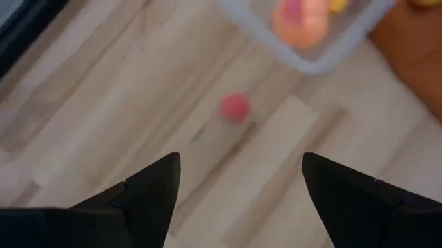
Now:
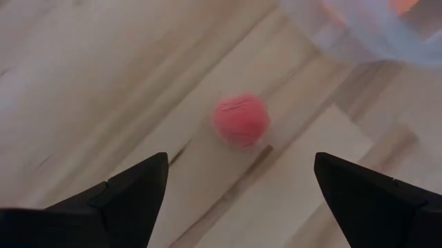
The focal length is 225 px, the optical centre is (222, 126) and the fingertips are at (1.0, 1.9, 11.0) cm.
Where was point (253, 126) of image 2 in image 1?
[241, 111]
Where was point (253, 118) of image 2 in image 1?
[241, 106]
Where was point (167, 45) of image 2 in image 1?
[191, 68]
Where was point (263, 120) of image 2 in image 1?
[247, 107]
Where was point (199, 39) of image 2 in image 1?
[209, 62]
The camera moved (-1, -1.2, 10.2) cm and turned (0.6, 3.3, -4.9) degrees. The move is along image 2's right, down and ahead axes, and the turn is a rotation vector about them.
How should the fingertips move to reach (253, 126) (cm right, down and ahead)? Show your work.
Match in image 1: (241, 111)
Lens distortion: small
Corrected for the turn = (241, 111) rotated by (-0.6, -3.3, 4.9) degrees = (229, 115)
Parallax in x = 229 - 253 = -24 px
Pixels from centre = 229 - 222 = 7 px
Depth = (focal length * move right - pixels from centre * move ahead) / parallax = (225 * (-1) - 7 * 10.2) / (-24) = (-225 - 71.4) / (-24) = -296.4 / (-24) = 12.3 cm
Right of the camera = (x - centre x) * depth / focal length = (253 - 222) * 12.3 / 225 = 1.7 cm
Down from the camera = (y - centre y) * depth / focal length = (126 - 126) * 12.3 / 225 = 0.0 cm
From the fingertips = (right, down, depth) - fingertips = (1.7, 0.0, 12.3) - (1.0, 1.9, 11.0) = (0.7, -1.9, 1.3) cm
Between the fingers? no
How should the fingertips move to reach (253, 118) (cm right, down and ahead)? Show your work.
Match in image 1: (241, 106)
Lens distortion: small
Corrected for the turn = (241, 106) rotated by (-0.6, -3.3, 4.9) degrees = (230, 110)
Parallax in x = 230 - 253 = -23 px
Pixels from centre = 230 - 222 = 8 px
Depth = (focal length * move right - pixels from centre * move ahead) / parallax = (225 * (-1) - 8 * 10.2) / (-23) = (-225 - 81.6) / (-23) = -306.6 / (-23) = 13.3 cm
Right of the camera = (x - centre x) * depth / focal length = (253 - 222) * 13.3 / 225 = 1.8 cm
Down from the camera = (y - centre y) * depth / focal length = (118 - 126) * 13.3 / 225 = -0.5 cm
From the fingertips = (right, down, depth) - fingertips = (1.8, -0.5, 13.3) - (1.0, 1.9, 11.0) = (0.8, -2.4, 2.3) cm
Between the fingers? no
